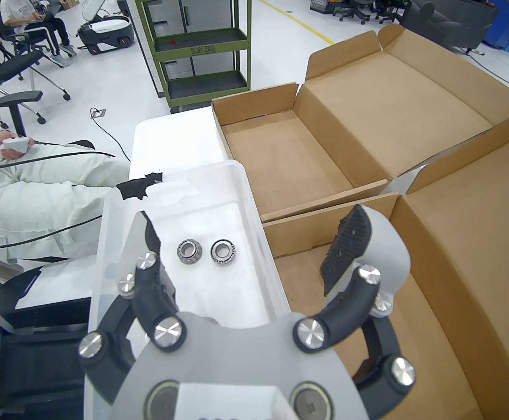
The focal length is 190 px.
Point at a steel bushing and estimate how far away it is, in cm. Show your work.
Pixel: (189, 248)
Edge pixels: (189, 239), (189, 264)
Apparent size = 264 - 239 = 25 px
Physical size ≈ 3.8 cm
Distance = focal length * physical size / apparent size = 190 * 3.8 / 25 = 28.9 cm
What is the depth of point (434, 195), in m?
0.232
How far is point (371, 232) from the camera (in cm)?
8.0
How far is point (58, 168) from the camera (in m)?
0.548
